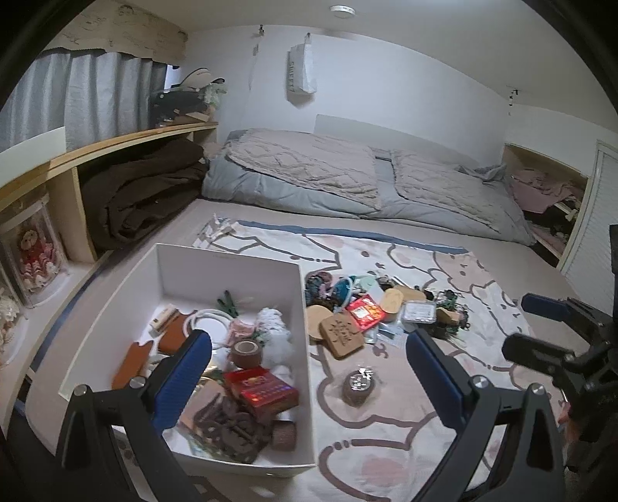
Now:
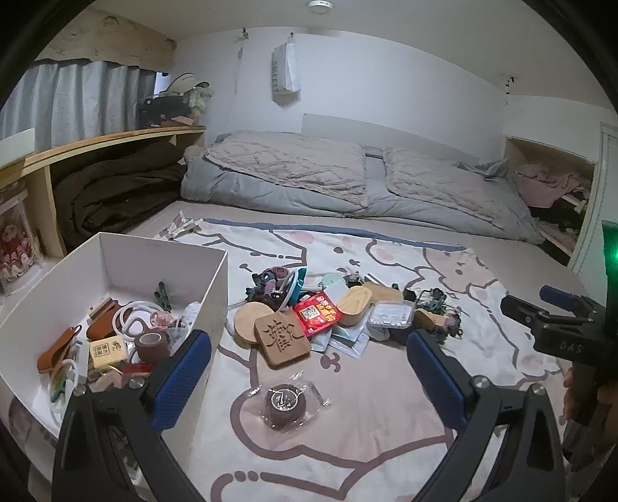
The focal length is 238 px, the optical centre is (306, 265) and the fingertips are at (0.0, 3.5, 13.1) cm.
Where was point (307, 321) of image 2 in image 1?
[359, 319]
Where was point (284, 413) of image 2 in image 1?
[360, 393]
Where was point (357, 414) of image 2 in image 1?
[406, 389]
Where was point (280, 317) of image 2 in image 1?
[340, 317]
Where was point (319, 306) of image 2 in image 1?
[366, 306]
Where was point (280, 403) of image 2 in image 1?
[357, 386]
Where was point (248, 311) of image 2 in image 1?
[312, 313]
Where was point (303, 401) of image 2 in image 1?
[372, 382]
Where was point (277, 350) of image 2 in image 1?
[341, 345]
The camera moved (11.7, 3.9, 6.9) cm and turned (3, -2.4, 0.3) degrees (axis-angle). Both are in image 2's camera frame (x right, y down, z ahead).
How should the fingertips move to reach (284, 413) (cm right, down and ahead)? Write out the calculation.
In image 1: (360, 393)
Lens distortion: too large to triangulate
Depth ≈ 21.8 cm
Right of the camera ≈ -2.4 cm
Down from the camera ≈ 15.8 cm
From the fingertips = (right, down, depth) - fingertips = (-2.4, 15.8, 21.8) - (0.0, 3.5, 13.1) = (-2.4, 12.3, 8.7) cm
Would closing now pinch that exact spot? no
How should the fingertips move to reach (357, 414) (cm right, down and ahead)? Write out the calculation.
In image 1: (406, 389)
Lens distortion: too large to triangulate
Depth ≈ 24.1 cm
Right of the camera ≈ 6.1 cm
Down from the camera ≈ 17.9 cm
From the fingertips = (right, down, depth) - fingertips = (6.1, 17.9, 24.1) - (0.0, 3.5, 13.1) = (6.1, 14.4, 11.0) cm
Would closing now pinch that exact spot? no
